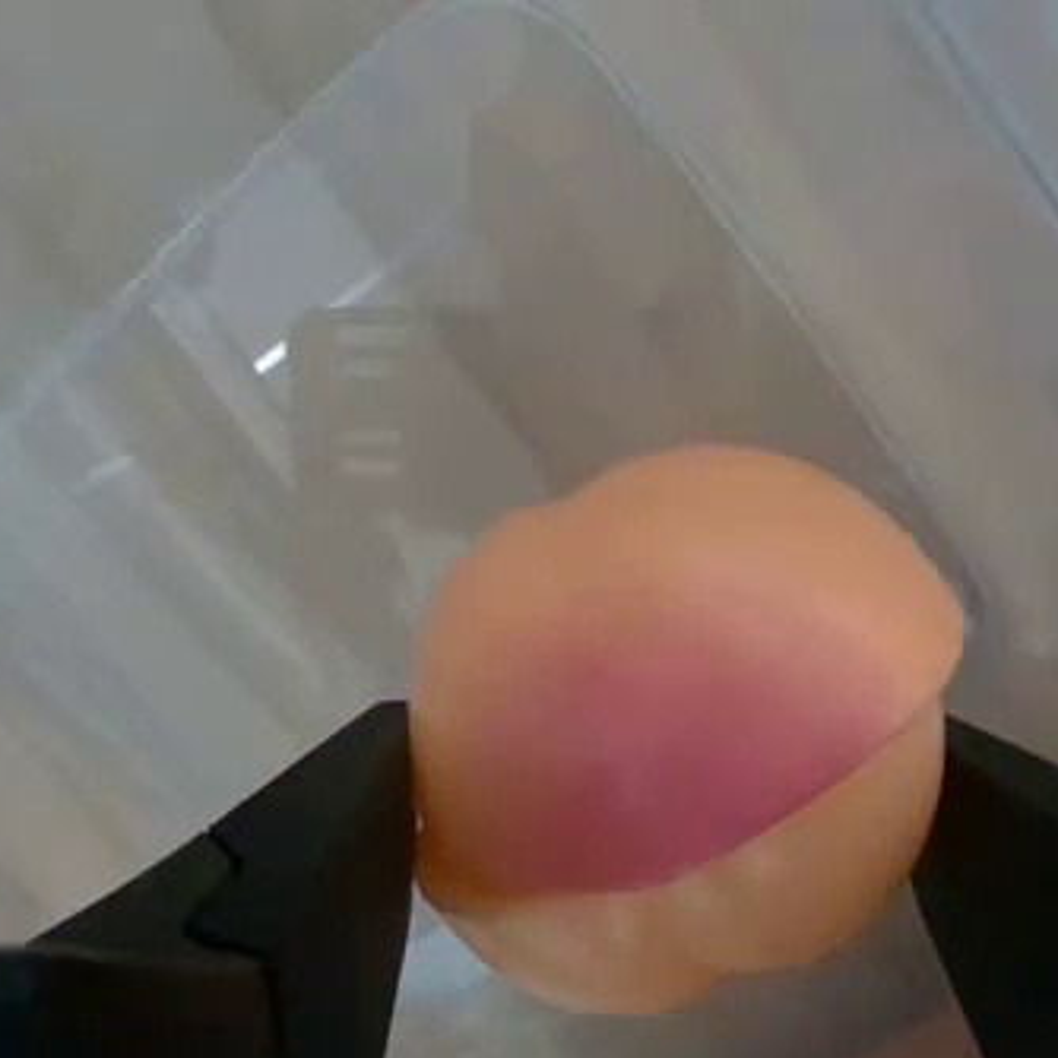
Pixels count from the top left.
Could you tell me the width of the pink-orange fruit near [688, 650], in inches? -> 1.9
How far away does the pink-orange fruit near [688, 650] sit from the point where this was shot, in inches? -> 3.6
